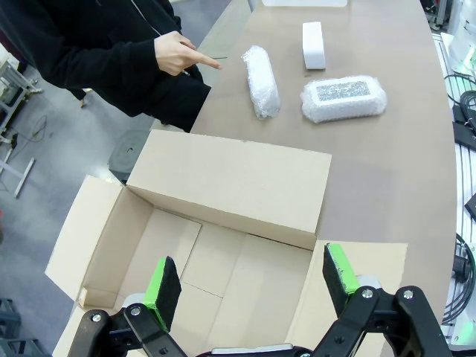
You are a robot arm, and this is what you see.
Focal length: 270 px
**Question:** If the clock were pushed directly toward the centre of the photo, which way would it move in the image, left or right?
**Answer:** Left

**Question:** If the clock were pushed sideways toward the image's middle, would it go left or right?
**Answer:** Left

